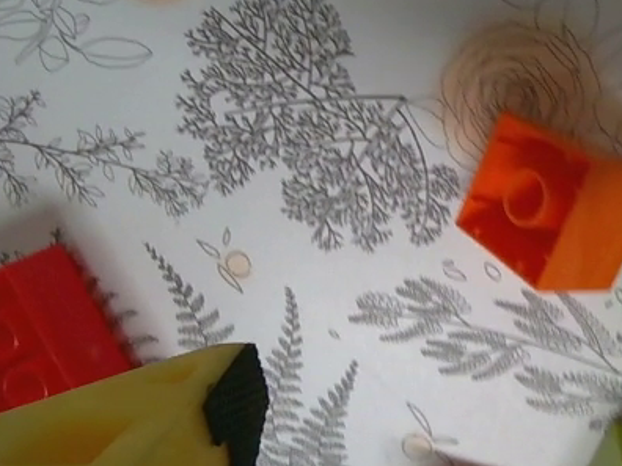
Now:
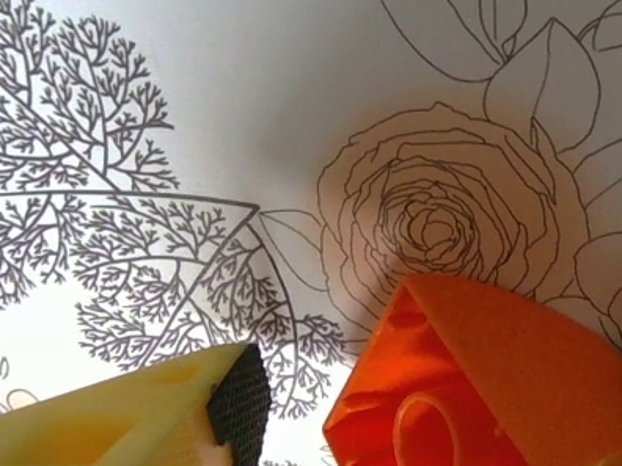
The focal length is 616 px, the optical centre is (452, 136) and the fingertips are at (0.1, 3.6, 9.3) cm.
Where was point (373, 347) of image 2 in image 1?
[484, 165]
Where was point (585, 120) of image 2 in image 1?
[591, 23]
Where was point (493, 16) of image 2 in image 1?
out of view
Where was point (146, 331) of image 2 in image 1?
[328, 194]
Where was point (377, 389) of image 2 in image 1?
[488, 192]
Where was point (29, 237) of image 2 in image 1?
[254, 138]
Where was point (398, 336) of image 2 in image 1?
[503, 151]
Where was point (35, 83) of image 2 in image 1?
[269, 37]
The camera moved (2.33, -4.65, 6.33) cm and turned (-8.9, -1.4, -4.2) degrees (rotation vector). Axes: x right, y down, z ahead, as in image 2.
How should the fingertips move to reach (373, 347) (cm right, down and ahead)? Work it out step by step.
Same point in image 1: (484, 165)
Lens distortion: small
Without the rotation = (484, 165) rotated by (8.9, 1.4, 4.2) degrees = (501, 72)
Shift in y = 72 − 347 = -275 px
Pixels from centre = 72 − 136 = -64 px
Depth = (focal length × move down − pixels from centre × move ahead) / shift = (616 × (-4.65) − (-64) × 6.33) / (-275) = (-2864.4 − (-405.12)) / (-275) = -2459.28 / (-275) = 8.9 cm
Right of the camera = (x − centre x) × depth / focal length = (373 − 452) × 8.9 / 616 = -1.1 cm
Down from the camera = (y − centre y) × depth / focal length = (347 − 136) × 8.9 / 616 = 3.0 cm
From the fingertips = (right, down, depth) − fingertips = (-1.1, 3.0, 8.9) − (0.1, 3.6, 9.3) = (-1.2, -0.6, -0.4) cm
Between the fingers? yes
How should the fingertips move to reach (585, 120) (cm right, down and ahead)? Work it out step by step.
Same point in image 1: (591, 23)
Lens distortion: small
Without the rotation = (591, 23) rotated by (8.9, 1.4, 4.2) degrees = (625, -69)
Shift in y = -69 − 120 = -189 px
Pixels from centre = -69 − 136 = -205 px
Depth = (focal length × move down − pixels from centre × move ahead) / shift = (616 × (-4.65) − (-205) × 6.33) / (-189) = (-2864.4 − (-1297.65)) / (-189) = -1566.75 / (-189) = 8.3 cm
Right of the camera = (x − centre x) × depth / focal length = (585 − 452) × 8.3 / 616 = 1.8 cm
Down from the camera = (y − centre y) × depth / focal length = (120 − 136) × 8.3 / 616 = -0.2 cm
From the fingertips = (right, down, depth) − fingertips = (1.8, -0.2, 8.3) − (0.1, 3.6, 9.3) = (1.7, -3.8, -1.0) cm
Between the fingers? no
